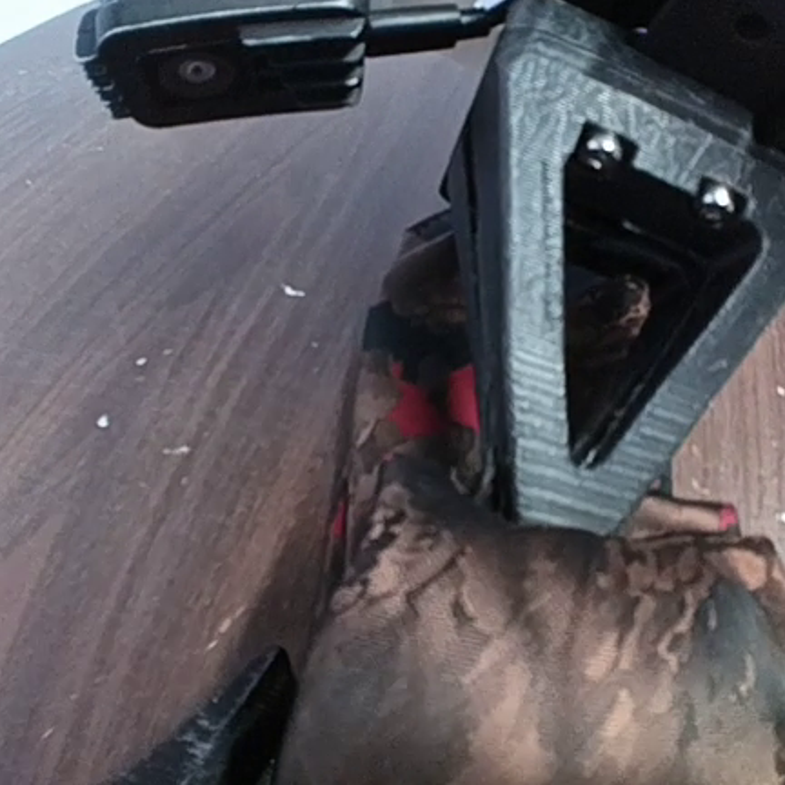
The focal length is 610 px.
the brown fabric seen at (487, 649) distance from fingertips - 38 millimeters
